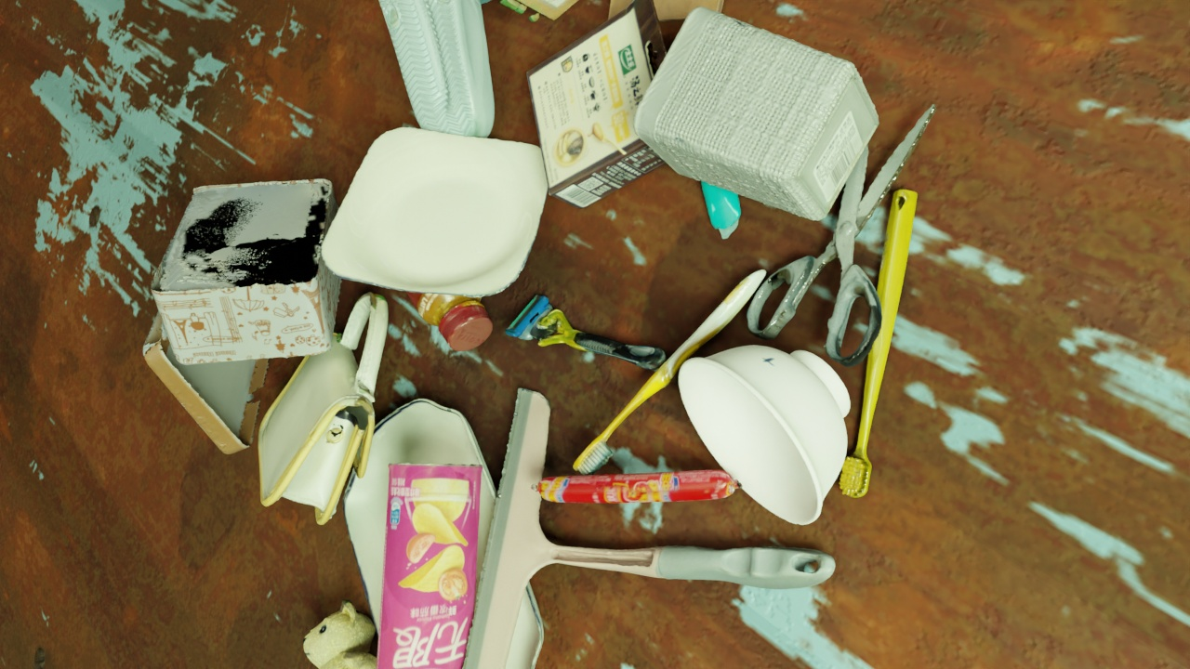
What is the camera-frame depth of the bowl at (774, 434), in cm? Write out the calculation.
Edge pixels: (796, 351), (796, 524)
Real size across the view ~ 10.4 cm
Apparent size = 524 - 351 = 173 px
Focal length ~ 850 px
Distance from the camera = focal length * real size / apparent size = 850 * 10.4 / 173 = 51.1 cm
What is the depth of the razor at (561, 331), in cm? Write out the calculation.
Edge pixels: (517, 313), (666, 360)
Real size across the view ~ 11.6 cm
Apparent size = sqrt((666 - 517)**2 + (360 - 313)**2) = 156 px
Distance from the camera = focal length * real size / apparent size = 850 * 11.6 / 156 = 63.2 cm
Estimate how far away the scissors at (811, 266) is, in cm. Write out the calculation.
Edge pixels: (931, 105), (847, 365)
Real size across the view ~ 17.0 cm
Apparent size = sqrt((931 - 847)**2 + (365 - 105)**2) = 273 px
Distance from the camera = focal length * real size / apparent size = 850 * 17.0 / 273 = 52.9 cm
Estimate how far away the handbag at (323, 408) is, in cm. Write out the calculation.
Edge pixels: (367, 292), (320, 525)
Real size across the view ~ 20.3 cm
Apparent size = sqrt((367 - 320)**2 + (525 - 292)**2) = 238 px
Distance from the camera = focal length * real size / apparent size = 850 * 20.3 / 238 = 72.5 cm
